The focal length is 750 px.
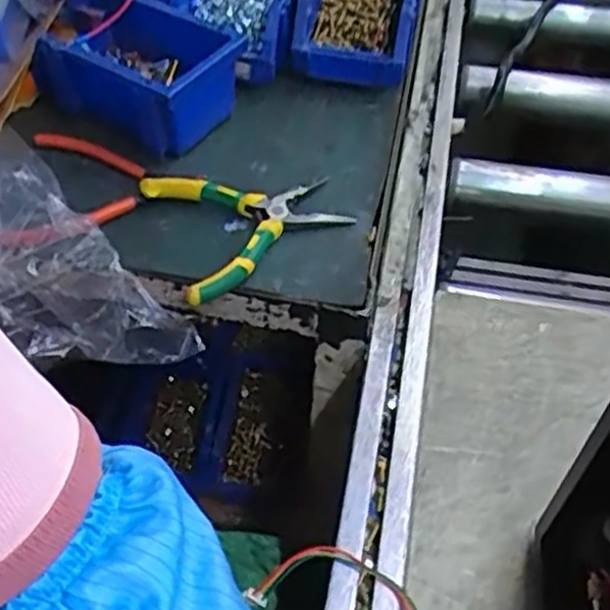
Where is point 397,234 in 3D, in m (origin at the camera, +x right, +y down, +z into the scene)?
(0.072, -0.055, 0.585)

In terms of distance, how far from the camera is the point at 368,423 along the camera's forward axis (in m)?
0.485

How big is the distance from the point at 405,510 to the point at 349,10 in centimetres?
45.6

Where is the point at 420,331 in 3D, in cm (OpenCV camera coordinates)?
(8.3, 1.8, 54.2)

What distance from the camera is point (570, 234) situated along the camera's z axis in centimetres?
76.2

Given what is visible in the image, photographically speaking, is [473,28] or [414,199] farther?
[473,28]

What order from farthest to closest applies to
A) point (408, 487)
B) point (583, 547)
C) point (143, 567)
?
point (408, 487), point (583, 547), point (143, 567)

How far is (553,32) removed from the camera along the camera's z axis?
898 millimetres

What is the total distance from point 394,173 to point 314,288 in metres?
0.149

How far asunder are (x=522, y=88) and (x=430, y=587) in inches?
21.41

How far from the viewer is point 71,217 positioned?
53.2 cm

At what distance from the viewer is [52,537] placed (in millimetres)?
244

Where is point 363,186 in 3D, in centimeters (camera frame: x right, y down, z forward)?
(4.6, -9.4, 59.3)

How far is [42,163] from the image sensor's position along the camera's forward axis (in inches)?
22.49

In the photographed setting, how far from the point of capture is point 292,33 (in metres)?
0.654

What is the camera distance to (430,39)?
2.499ft

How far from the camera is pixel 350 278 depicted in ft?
1.752

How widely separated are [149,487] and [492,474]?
0.864ft

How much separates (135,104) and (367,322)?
0.250 meters

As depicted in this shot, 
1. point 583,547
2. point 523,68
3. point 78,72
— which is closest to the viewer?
point 583,547

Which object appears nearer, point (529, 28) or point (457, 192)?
point (457, 192)

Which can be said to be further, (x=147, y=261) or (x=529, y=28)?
(x=529, y=28)

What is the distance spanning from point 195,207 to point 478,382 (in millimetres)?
245
